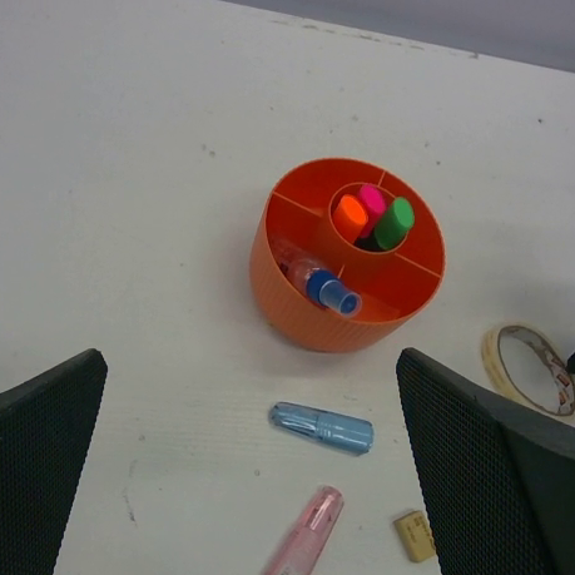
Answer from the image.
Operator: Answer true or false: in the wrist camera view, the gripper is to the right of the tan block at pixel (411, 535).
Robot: false
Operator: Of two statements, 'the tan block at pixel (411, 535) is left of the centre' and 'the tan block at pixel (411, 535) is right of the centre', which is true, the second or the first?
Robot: the second
